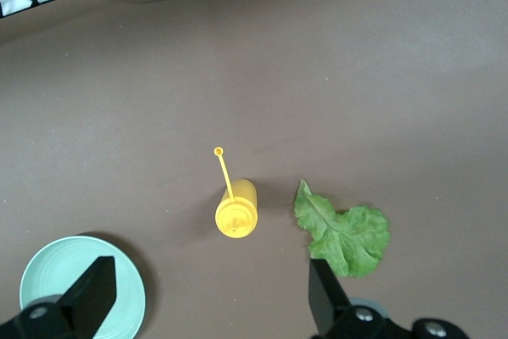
Prompt: Would nudging the camera leftward bring the green lettuce leaf closer to the middle of the view?
Response: no

Prompt: If the gripper visits the green lettuce leaf and then comes home, is the outward part of the trip rightward as seen from the wrist camera?
Response: yes

